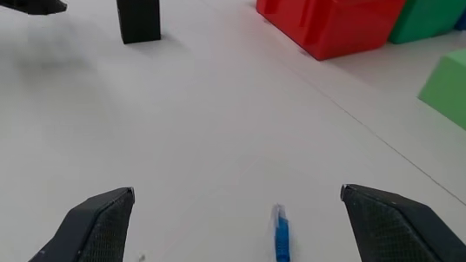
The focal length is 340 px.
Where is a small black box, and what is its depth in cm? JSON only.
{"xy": [137, 1], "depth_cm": 33.8}
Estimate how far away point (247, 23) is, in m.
0.427
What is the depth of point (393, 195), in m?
0.085
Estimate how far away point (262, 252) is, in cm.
20.9
